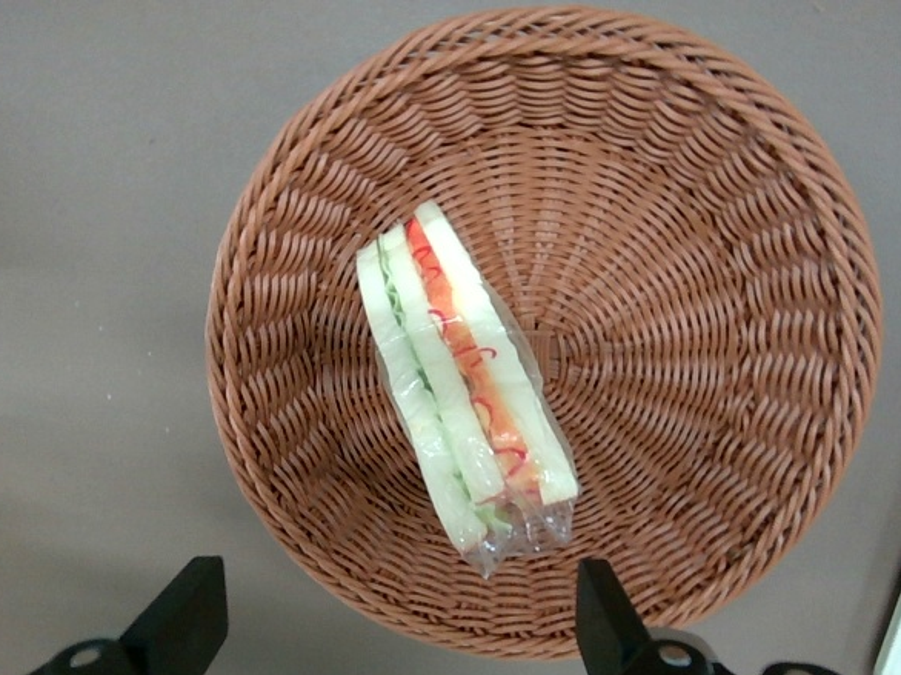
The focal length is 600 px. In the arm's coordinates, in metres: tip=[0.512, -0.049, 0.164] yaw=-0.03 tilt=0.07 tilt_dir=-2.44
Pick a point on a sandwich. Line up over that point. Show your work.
Sandwich: pixel (462, 394)
Going straight down, the gripper lands at: (420, 505)
Offset right in the picture: about 0.013 m
Offset up in the picture: about 0.034 m
Picture right, in the arm's axes = (cos(yaw), sin(yaw)) = (cos(-0.03), sin(-0.03)) = (1.000, -0.030)
Picture up, in the arm's axes = (-sin(yaw), cos(yaw)) = (0.030, 1.000)
Move = offset right * picture right + offset up * picture up = 0.013 * (1.000, -0.030) + 0.034 * (0.030, 1.000) = (0.014, 0.034) m
New position = tip + move = (0.512, -0.049) + (0.014, 0.034) = (0.526, -0.015) m
Distance to move = sqrt(0.014^2 + 0.034^2) = 0.037 m
Already lined up (within 0.02 m)? 0.037 >= 0.02, so no
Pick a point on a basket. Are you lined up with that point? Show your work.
Basket: pixel (692, 232)
Going straight down, the gripper lands at: (420, 505)
Offset right in the picture: about 0.121 m
Offset up in the picture: about 0.092 m
Picture right, in the arm's axes = (cos(yaw), sin(yaw)) = (cos(-0.03), sin(-0.03)) = (1.000, -0.030)
Picture up, in the arm's axes = (-sin(yaw), cos(yaw)) = (0.030, 1.000)
Move = offset right * picture right + offset up * picture up = 0.121 * (1.000, -0.030) + 0.092 * (0.030, 1.000) = (0.124, 0.088) m
New position = tip + move = (0.512, -0.049) + (0.124, 0.088) = (0.636, 0.039) m
Distance to move = sqrt(0.124^2 + 0.088^2) = 0.152 m
Lined up (within 0.02 m)? 0.152 >= 0.02, so no
